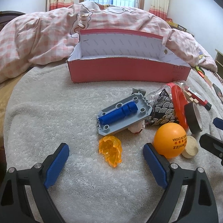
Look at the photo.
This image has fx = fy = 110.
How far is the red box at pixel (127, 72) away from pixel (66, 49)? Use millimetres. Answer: 210 mm
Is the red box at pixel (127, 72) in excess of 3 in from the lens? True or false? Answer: true
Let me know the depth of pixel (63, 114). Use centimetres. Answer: 14.2 cm
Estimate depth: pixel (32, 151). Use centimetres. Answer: 9.9 cm
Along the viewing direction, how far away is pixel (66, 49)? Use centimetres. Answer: 25.3 cm
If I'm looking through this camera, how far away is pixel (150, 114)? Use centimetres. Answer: 12.6 cm
